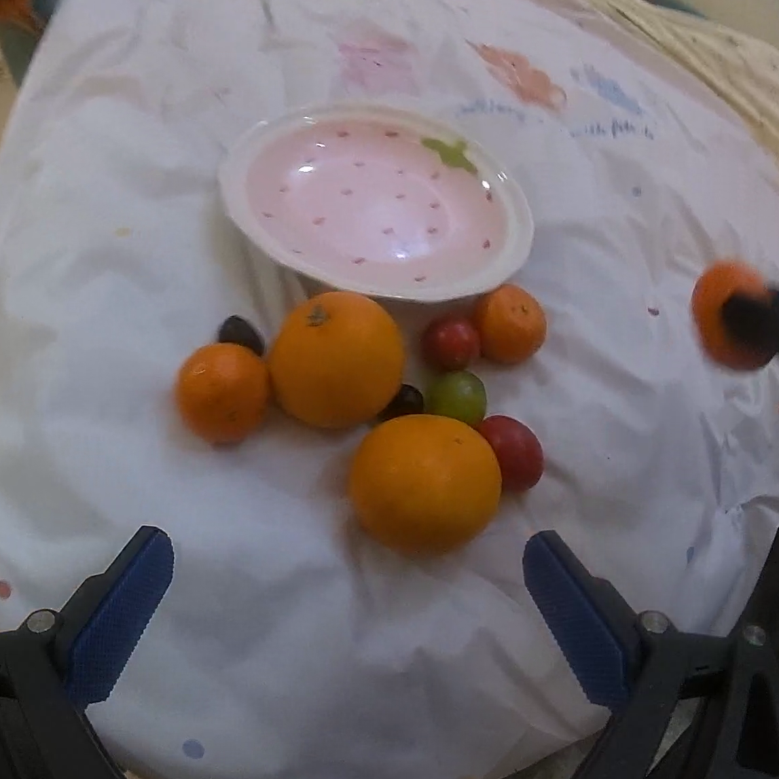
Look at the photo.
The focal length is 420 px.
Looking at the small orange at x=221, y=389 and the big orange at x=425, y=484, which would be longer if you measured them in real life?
big orange

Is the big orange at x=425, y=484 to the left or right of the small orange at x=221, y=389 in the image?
right

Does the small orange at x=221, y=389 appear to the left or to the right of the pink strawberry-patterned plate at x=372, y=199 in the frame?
left

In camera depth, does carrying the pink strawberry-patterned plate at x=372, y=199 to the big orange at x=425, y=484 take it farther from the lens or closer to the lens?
closer

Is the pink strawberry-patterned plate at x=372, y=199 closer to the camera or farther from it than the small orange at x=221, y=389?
farther

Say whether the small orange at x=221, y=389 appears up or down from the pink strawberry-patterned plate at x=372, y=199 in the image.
down

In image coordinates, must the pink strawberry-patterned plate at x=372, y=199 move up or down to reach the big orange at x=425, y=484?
down

